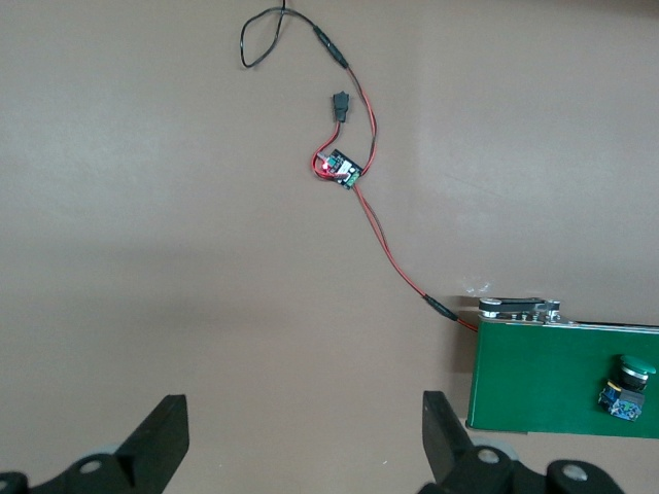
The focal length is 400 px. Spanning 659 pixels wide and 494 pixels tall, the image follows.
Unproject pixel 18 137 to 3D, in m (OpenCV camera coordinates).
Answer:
(-0.430, -0.156, 0.540)

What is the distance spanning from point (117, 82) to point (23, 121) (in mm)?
140

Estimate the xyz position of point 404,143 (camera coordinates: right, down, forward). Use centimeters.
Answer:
(10.0, -15.1, 55.7)

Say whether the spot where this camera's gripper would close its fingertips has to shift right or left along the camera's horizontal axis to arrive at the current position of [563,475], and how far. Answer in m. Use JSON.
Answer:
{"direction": "right", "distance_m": 0.066}

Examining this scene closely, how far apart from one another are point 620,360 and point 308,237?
453 mm

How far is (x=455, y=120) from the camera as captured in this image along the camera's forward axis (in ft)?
1.819

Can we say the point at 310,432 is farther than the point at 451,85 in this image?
Yes

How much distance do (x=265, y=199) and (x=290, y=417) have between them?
329 mm

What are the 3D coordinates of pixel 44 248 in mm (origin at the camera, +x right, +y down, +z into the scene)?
(-409, -4, 561)

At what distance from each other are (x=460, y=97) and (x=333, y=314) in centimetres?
35.5

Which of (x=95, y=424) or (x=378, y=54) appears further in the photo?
(x=95, y=424)

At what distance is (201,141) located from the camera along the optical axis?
0.549 m

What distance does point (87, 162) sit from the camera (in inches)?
21.56

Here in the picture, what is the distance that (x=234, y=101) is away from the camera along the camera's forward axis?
0.543m

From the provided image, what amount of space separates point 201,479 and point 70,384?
243 mm

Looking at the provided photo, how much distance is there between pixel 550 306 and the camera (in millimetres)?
551

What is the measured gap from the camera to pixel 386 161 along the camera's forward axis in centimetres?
55.9

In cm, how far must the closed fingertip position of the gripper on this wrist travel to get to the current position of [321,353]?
43.7

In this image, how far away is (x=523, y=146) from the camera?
0.561 metres

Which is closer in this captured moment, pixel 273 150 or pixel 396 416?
pixel 273 150

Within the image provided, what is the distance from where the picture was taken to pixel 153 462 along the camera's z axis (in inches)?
4.79

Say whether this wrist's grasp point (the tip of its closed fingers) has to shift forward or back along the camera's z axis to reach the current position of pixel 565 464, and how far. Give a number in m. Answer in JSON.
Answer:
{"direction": "back", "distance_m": 0.064}

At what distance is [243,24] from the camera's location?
532 mm

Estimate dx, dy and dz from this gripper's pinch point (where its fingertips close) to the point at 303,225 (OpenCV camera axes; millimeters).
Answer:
(-32, -98, 403)

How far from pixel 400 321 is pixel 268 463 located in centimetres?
30.0
